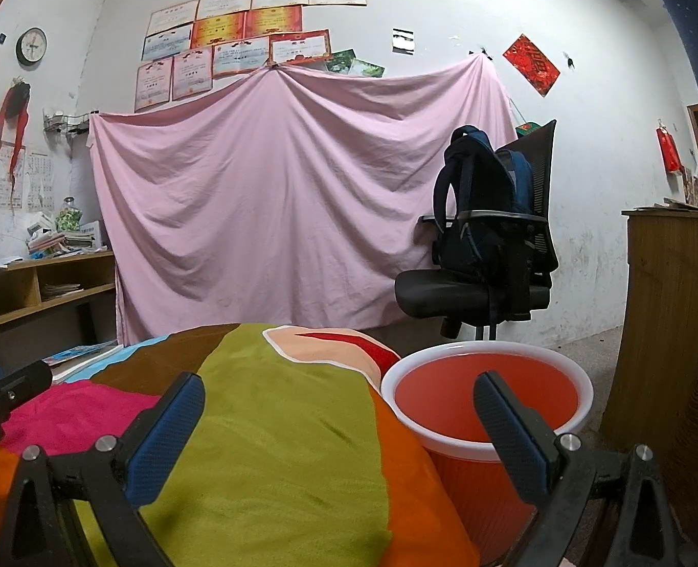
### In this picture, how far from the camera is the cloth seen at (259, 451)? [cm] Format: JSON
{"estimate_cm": 19.3}

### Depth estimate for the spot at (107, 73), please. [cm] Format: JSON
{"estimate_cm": 98.9}

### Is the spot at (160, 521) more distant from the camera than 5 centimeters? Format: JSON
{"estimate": true}

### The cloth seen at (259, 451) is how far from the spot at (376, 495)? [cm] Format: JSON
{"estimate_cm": 8.6}

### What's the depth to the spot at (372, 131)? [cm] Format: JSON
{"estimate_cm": 116.8}

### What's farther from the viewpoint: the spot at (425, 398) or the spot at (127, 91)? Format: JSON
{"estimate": "spot at (127, 91)"}

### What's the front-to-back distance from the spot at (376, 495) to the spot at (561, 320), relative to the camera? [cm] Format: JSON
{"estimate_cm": 126.1}

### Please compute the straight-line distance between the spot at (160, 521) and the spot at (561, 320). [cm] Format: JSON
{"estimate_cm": 183.4}

